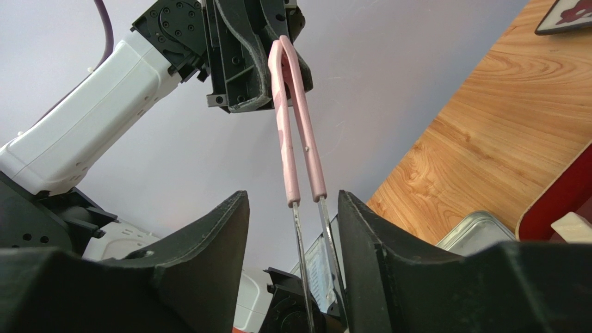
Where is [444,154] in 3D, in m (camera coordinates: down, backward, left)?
(-0.016, -0.442, -0.226)

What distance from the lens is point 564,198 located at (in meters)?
0.253

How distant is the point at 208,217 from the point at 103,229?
0.263 m

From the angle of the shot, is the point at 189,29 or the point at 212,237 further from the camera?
the point at 189,29

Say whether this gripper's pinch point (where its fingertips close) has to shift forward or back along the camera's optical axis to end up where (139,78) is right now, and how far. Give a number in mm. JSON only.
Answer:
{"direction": "forward", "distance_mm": 138}

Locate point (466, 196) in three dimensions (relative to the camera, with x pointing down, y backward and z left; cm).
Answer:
(3.8, -36.1, -21.3)

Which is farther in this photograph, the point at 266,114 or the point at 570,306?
the point at 266,114

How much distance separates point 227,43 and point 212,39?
0.022m

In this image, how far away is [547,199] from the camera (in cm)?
25.7

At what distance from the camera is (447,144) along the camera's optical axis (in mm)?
446

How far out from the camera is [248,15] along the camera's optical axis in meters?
0.228

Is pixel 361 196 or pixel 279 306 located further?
pixel 361 196

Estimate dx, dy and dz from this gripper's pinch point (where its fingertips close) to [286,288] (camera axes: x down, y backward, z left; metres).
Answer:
(0.123, -0.189, 0.006)

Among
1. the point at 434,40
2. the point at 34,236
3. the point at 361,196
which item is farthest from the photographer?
the point at 361,196

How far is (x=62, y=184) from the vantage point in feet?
0.948

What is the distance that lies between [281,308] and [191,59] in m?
0.280

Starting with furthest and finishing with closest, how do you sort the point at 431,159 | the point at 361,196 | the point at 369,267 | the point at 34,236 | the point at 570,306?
the point at 361,196
the point at 431,159
the point at 34,236
the point at 369,267
the point at 570,306

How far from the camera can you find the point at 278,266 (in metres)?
0.716

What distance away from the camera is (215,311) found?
0.087 meters

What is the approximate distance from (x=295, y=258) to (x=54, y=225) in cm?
52.3

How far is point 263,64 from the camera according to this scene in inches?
7.05

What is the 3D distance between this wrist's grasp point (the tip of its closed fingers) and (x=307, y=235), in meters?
0.559

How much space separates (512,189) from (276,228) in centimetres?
47.0

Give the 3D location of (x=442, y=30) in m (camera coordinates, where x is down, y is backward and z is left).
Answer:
(-0.238, -0.522, -0.265)

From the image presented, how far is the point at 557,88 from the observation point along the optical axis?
0.326m

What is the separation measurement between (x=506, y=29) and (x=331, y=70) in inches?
11.02

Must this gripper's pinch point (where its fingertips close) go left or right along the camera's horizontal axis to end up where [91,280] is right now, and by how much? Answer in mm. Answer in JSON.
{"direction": "left", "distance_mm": 27}
